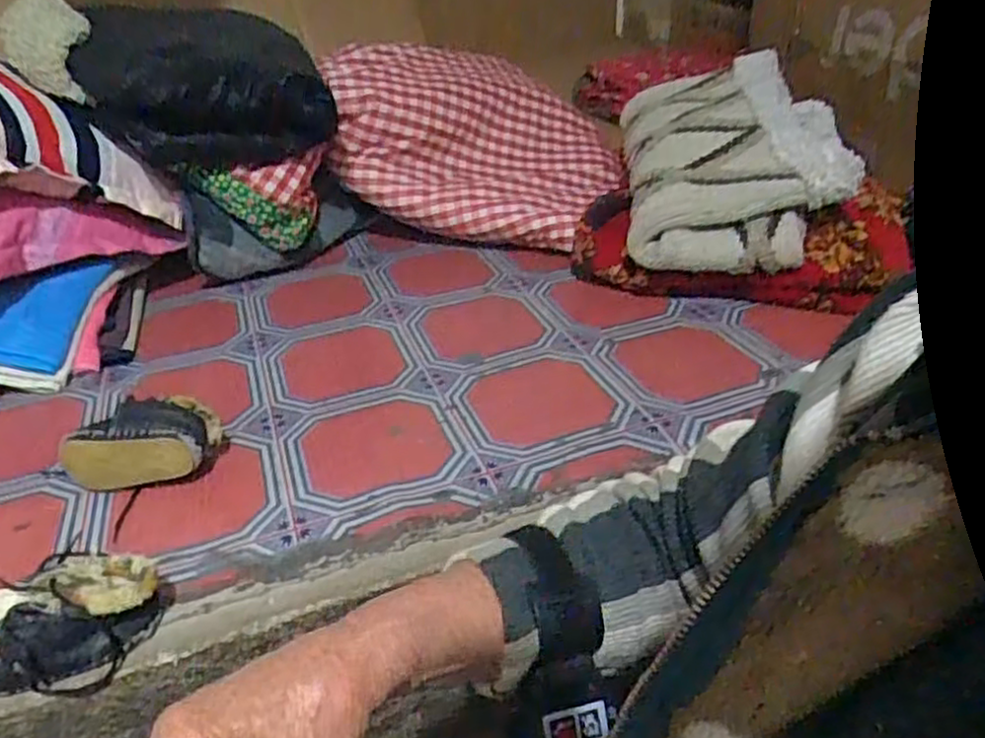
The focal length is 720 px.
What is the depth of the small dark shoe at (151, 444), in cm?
63.1
